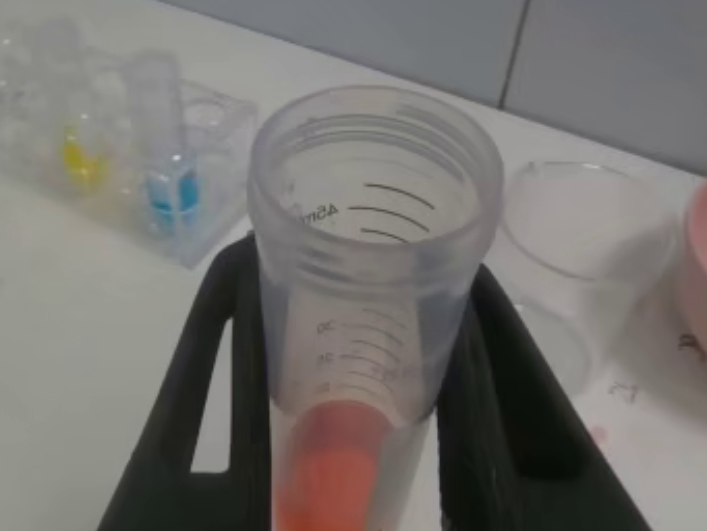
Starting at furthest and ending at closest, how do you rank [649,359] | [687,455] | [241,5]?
1. [241,5]
2. [649,359]
3. [687,455]

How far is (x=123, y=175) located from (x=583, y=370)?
0.980 ft

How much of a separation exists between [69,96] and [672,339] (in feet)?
1.26

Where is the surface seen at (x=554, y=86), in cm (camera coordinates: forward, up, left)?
(51.4, 13.1, -14.6)

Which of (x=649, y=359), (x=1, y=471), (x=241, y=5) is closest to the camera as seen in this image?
(x=1, y=471)

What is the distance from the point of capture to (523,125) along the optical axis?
20.95 inches

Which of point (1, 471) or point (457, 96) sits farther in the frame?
point (457, 96)

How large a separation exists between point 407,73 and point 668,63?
19.2 cm

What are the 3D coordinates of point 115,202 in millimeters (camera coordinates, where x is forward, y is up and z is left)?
(444, 43, 161)

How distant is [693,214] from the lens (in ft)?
1.20

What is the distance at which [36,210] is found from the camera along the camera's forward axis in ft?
1.45

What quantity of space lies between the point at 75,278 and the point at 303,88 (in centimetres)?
25.3

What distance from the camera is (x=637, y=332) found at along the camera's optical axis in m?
0.40

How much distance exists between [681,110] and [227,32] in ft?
1.23

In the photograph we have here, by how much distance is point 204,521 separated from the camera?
0.226 ft

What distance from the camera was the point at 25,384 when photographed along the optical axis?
0.35 metres

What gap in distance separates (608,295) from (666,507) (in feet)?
0.38

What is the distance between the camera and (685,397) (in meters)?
0.37

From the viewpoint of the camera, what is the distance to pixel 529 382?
8.9cm

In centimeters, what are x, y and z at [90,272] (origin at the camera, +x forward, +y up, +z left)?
(40.8, -0.4, 16.5)

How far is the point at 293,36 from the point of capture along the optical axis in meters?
0.60

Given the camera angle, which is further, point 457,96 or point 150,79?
point 457,96

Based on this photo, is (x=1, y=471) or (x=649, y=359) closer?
(x=1, y=471)
